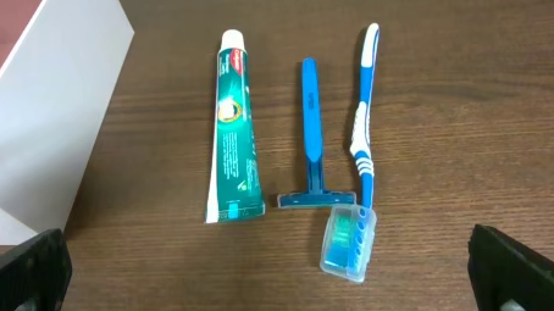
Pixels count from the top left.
Input: If the toothbrush at pixel <361, 133> were pushed straight away from the teal Colgate toothpaste tube at pixel <236, 204>, which way would it move from the camera's view, right or left?
Output: right
Input: A crop window is centered on the teal Colgate toothpaste tube at pixel <236, 204>. To re-center it on the toothbrush at pixel <361, 133>, which way should it slide, right or left?
Output: right
Input: Using the usual image convention with the origin at the top-left corner, which has a smaller row index: the teal Colgate toothpaste tube at pixel <236, 204> or the toothbrush at pixel <361, 133>?
Output: the toothbrush
